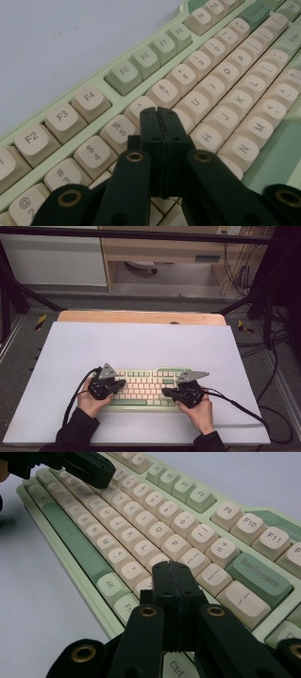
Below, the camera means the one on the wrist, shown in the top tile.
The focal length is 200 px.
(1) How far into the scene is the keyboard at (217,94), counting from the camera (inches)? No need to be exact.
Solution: The keyboard at (217,94) sits about 5 inches away.
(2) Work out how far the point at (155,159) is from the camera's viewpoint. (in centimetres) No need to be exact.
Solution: 8 centimetres, roughly.
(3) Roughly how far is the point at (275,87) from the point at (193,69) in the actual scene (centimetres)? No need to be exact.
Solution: Just about 6 centimetres.
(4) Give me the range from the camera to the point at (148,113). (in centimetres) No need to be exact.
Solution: Its depth is about 10 centimetres.
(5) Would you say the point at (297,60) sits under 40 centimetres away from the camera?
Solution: Yes
